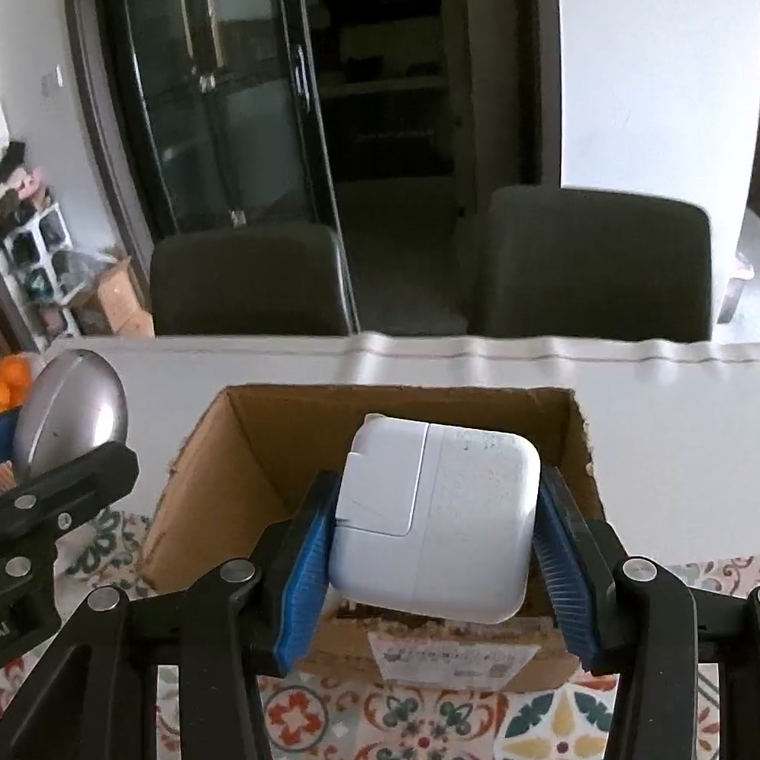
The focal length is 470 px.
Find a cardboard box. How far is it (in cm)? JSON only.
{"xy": [109, 304], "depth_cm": 148.4}
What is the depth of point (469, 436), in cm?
10.4
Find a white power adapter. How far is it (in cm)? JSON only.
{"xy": [436, 507], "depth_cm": 9.6}
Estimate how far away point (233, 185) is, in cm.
145.2
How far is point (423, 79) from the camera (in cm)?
257.8
